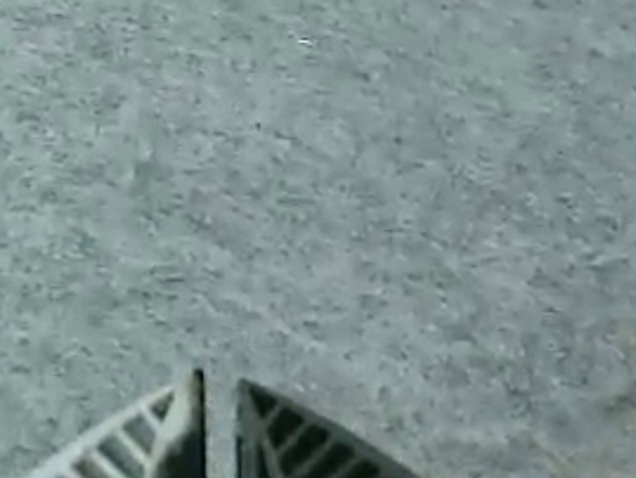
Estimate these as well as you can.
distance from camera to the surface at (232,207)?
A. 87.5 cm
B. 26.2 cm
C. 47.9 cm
B. 26.2 cm

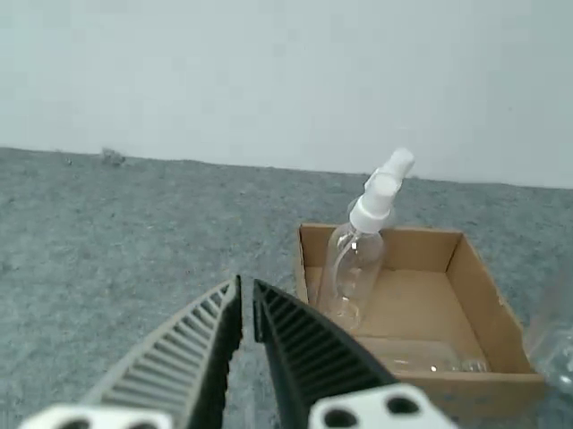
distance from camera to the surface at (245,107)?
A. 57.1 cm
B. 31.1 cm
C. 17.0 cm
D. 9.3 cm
A. 57.1 cm

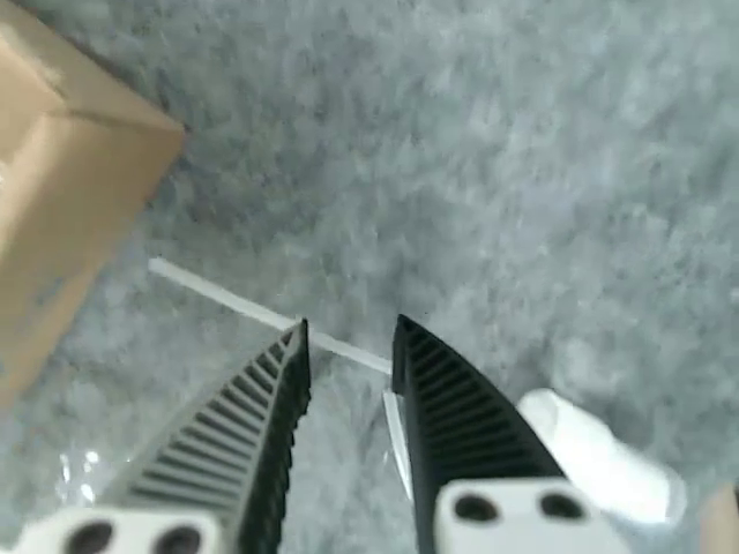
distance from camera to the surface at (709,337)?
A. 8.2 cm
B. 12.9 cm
B. 12.9 cm

